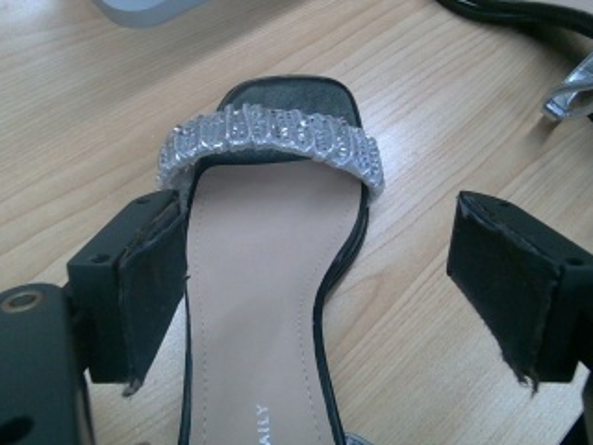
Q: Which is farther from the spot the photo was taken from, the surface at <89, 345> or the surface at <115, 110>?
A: surface at <115, 110>
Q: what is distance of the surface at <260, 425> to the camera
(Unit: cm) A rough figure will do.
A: 12
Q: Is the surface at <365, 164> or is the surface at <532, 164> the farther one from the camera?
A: surface at <532, 164>
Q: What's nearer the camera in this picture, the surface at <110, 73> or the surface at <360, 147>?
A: surface at <360, 147>
